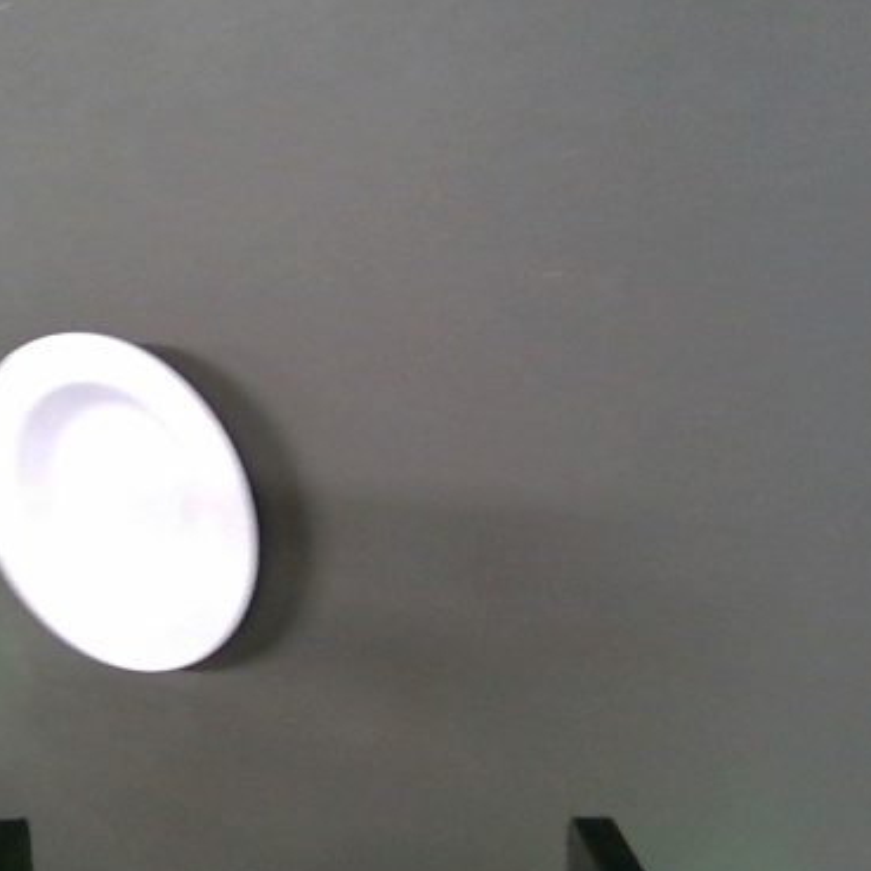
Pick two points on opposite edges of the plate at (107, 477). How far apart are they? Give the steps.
Real span ≈ 21.9 cm
Edges: (33, 341), (193, 662)
Span in the image = √((193 − 33)² + (662 − 341)²) = 359 px
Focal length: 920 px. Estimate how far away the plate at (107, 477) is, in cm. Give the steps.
Depth = focal length × real span / span in the image = 920 × 21.9 / 359 = 56.1 cm
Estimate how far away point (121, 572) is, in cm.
60.5
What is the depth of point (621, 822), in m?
0.511
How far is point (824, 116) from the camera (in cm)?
36.2
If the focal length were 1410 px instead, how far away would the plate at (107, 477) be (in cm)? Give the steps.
Depth = focal length × real span / span in the image = 1410 × 21.9 / 359 = 86.0 cm
